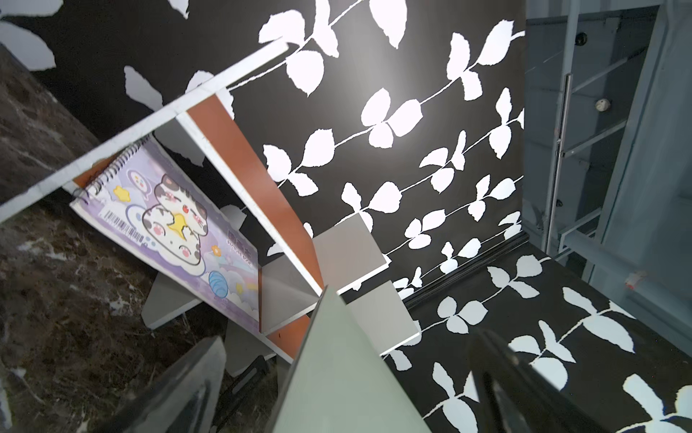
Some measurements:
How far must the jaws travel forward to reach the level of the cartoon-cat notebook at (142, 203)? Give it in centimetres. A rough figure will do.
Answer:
20 centimeters
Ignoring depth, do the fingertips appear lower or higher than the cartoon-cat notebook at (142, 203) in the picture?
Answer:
lower
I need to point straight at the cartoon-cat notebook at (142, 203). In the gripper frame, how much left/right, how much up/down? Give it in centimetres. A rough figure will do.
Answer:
23 centimeters to the left, then 4 centimeters down
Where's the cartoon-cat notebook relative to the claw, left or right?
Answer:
left
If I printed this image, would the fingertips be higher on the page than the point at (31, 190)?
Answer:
no
